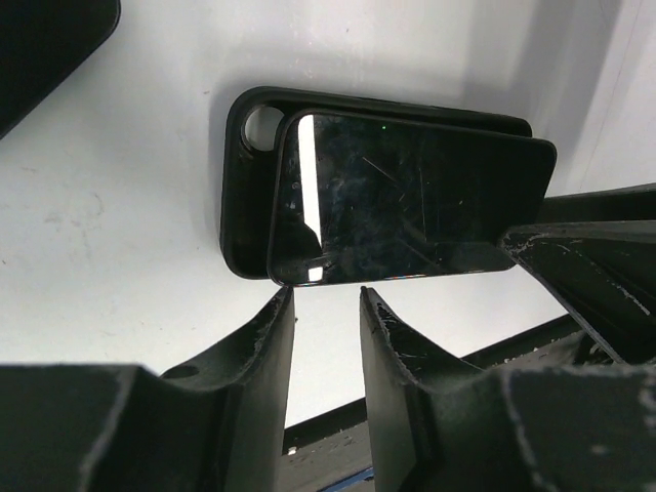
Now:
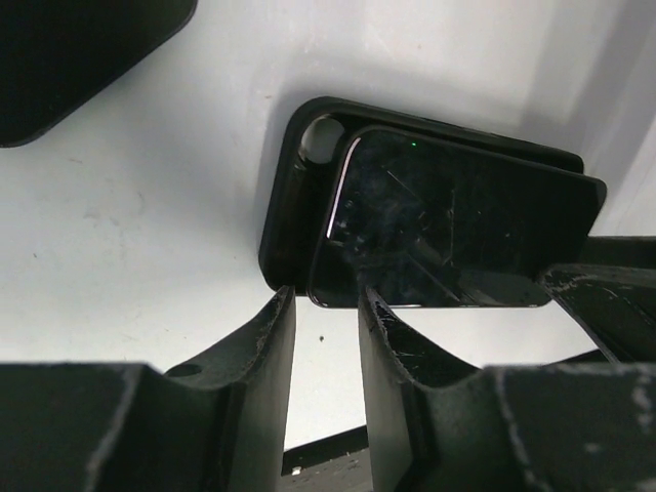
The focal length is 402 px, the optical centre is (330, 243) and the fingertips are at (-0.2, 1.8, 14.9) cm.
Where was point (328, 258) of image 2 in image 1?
[283, 239]
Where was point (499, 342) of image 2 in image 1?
[476, 311]
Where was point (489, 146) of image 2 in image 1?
[430, 118]
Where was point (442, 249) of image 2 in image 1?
[396, 221]
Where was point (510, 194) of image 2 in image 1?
[457, 162]
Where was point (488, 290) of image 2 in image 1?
[453, 258]
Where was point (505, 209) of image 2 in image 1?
[454, 177]
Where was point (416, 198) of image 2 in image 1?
[361, 174]
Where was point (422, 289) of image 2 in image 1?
[382, 262]
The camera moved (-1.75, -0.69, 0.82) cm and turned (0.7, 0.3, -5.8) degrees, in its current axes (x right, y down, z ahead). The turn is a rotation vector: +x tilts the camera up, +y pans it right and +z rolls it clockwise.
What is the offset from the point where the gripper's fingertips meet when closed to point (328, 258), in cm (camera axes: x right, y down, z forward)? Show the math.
Same point in image 1: (283, 239)
Lens distortion: small
Without the rotation = (283, 239) rotated by (-0.7, -0.3, 5.8) degrees = (281, 239)
Disparity in x = 281 - 328 = -47 px
Pixels from centre = 281 - 330 = -49 px
Depth = (focal length * move right - pixels from centre * move ahead) / disparity = (402 * (-1.75) - (-49) * 0.82) / (-47) = (-703.5 - (-40.18)) / (-47) = -663.32 / (-47) = 14.1 cm
Right of the camera = (x - centre x) * depth / focal length = (328 - 330) * 14.1 / 402 = -0.1 cm
Down from the camera = (y - centre y) * depth / focal length = (258 - 243) * 14.1 / 402 = 0.5 cm
From the fingertips = (right, down, depth) - fingertips = (-0.1, 0.5, 14.1) - (-0.2, 1.8, 14.9) = (0.1, -1.3, -0.8) cm
Would the fingertips close on that exact spot? maybe
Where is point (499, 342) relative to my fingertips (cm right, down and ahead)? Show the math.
Same point in image 1: (476, 311)
Lens distortion: small
Without the rotation = (476, 311) rotated by (-0.7, -0.3, 5.8) degrees = (466, 330)
Disparity in x = 466 - 499 = -33 px
Pixels from centre = 466 - 330 = 136 px
Depth = (focal length * move right - pixels from centre * move ahead) / disparity = (402 * (-1.75) - 136 * 0.82) / (-33) = (-703.5 - 111.52) / (-33) = -815.02 / (-33) = 24.7 cm
Right of the camera ~ 10.5 cm
Down from the camera ~ 6.2 cm
From the fingertips = (right, down, depth) - fingertips = (10.5, 6.2, 24.7) - (-0.2, 1.8, 14.9) = (10.7, 4.4, 9.8) cm
Would the fingertips close on that exact spot? no
